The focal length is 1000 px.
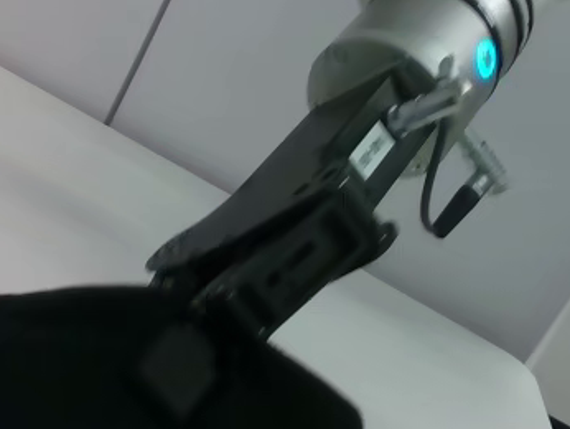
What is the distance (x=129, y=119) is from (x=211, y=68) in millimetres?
77

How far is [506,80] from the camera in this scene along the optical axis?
748mm

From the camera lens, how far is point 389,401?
0.59 m

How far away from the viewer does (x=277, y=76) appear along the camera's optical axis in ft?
2.51

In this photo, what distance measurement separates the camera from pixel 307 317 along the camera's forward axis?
2.118ft

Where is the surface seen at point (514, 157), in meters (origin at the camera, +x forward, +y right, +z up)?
(0.765, 0.175, 0.043)

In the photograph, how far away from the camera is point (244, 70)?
0.77m

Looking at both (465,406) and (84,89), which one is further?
(84,89)

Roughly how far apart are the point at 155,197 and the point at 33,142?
8.8cm

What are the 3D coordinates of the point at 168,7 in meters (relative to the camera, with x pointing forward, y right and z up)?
(0.760, -0.087, 0.156)

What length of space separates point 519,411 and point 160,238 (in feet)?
0.90

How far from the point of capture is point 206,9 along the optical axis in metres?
0.76

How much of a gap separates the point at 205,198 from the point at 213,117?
0.238ft

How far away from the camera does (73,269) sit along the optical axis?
535 millimetres

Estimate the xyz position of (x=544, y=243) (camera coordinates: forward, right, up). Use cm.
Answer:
(78.3, 20.3, -2.3)

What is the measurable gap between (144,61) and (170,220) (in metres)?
0.16

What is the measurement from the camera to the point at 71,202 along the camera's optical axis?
61.5cm

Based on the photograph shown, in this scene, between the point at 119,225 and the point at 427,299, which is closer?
the point at 119,225

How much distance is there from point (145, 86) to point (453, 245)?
0.27 meters

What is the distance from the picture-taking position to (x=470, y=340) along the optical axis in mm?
772
